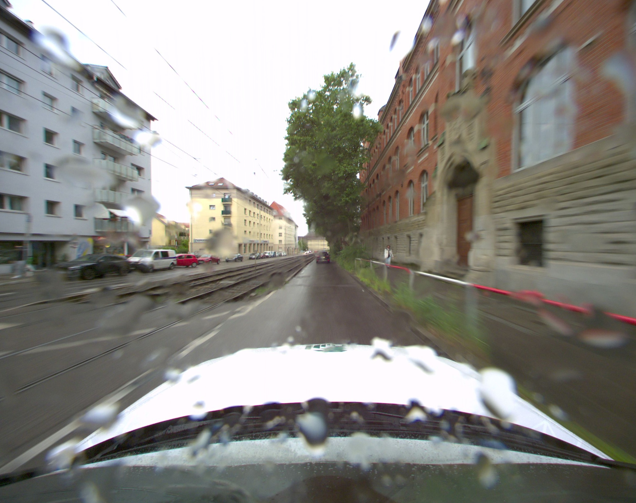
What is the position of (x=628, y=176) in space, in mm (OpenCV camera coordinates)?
(5650, -1346, 4439)

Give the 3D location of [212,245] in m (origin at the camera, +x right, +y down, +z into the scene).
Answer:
(-23.95, -1.36, 57.18)

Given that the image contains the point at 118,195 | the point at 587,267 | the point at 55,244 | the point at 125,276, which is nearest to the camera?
the point at 587,267

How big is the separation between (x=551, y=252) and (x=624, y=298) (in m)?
1.75

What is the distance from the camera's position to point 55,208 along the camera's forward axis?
20426mm

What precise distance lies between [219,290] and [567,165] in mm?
11827

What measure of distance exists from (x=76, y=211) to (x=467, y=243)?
3031cm

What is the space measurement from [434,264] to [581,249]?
277 inches

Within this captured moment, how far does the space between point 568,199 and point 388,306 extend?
4720 mm

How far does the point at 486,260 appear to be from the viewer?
817 cm

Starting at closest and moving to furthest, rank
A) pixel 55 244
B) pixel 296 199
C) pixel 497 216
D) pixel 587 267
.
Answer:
pixel 587 267 → pixel 497 216 → pixel 55 244 → pixel 296 199

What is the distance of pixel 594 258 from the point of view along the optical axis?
5031 mm

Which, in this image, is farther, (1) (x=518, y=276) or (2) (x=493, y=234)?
(2) (x=493, y=234)

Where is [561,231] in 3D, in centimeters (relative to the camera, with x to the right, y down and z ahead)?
(571, -47, 576)

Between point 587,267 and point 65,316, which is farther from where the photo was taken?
point 65,316

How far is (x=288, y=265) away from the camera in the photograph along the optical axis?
28.0 meters

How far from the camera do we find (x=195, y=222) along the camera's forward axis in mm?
57141

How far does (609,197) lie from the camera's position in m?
4.75

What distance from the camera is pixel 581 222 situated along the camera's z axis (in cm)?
529

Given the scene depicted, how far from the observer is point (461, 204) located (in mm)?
11318

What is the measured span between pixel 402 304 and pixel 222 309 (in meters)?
4.63

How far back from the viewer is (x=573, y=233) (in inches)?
215

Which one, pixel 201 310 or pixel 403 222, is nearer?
pixel 201 310
